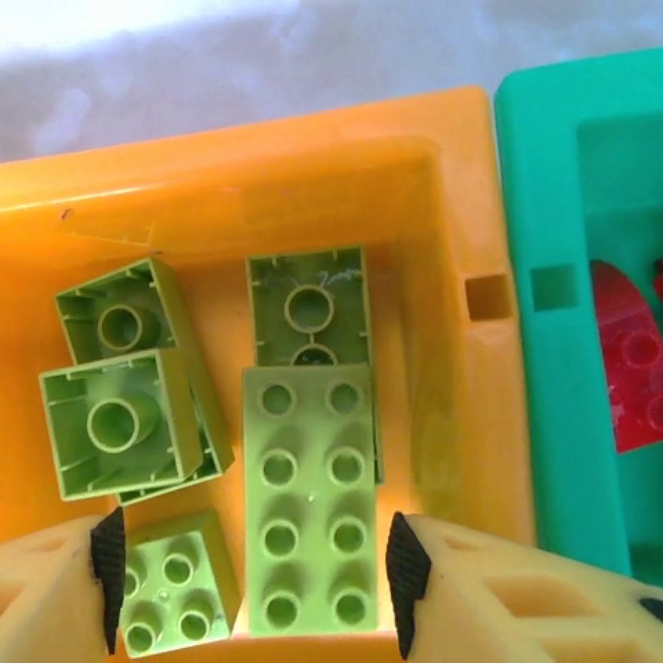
the red lego near (649,408) lateral side vs the fingertips: right
fingertip approach distance the red lego near (649,408) (cm): 4.4
